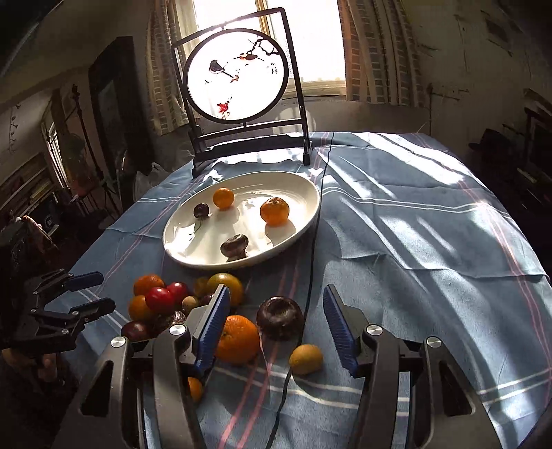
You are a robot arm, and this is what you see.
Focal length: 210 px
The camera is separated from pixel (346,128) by 105.6 centimeters.
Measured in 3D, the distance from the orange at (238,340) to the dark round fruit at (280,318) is 4.4 centimeters.
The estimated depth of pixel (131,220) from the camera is 44.4 centimeters.
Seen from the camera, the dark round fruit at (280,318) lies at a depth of 18.2 centimeters.
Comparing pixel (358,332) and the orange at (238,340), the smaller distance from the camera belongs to pixel (358,332).
